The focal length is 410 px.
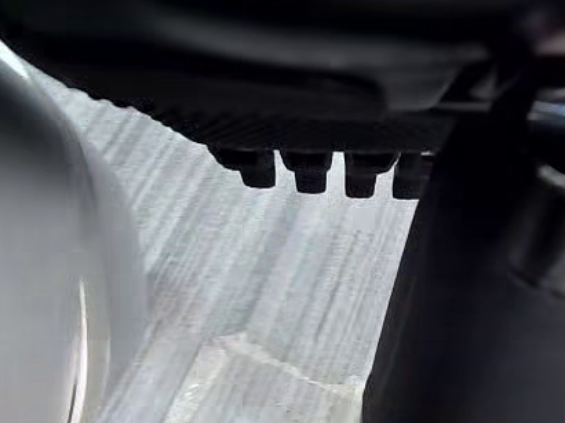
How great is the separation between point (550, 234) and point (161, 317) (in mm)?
557

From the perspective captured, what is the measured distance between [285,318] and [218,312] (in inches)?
4.09

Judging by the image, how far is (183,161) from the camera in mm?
597

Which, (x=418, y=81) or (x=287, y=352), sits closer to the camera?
(x=418, y=81)

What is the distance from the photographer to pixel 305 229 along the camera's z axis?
2.166 ft

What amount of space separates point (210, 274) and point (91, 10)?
558 mm

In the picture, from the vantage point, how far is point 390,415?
56 mm

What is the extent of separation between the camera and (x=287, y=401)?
0.599m

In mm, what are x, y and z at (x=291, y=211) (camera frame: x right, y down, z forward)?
(15, 1, 656)

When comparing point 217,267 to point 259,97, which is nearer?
point 259,97

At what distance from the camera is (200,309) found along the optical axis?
22.49 inches

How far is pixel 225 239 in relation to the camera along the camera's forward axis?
23.75 inches

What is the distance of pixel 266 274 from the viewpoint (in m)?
0.620

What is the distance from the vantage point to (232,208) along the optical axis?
0.616m

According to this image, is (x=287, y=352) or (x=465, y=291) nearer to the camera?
(x=465, y=291)

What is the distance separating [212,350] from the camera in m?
0.567

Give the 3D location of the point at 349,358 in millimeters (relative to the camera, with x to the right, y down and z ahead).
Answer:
(110, 245, 655)

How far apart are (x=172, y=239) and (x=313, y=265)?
21.5 centimetres

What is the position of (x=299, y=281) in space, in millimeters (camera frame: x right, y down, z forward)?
(27, 111, 641)

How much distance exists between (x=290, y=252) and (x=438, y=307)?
597mm

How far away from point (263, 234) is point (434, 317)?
1.912ft
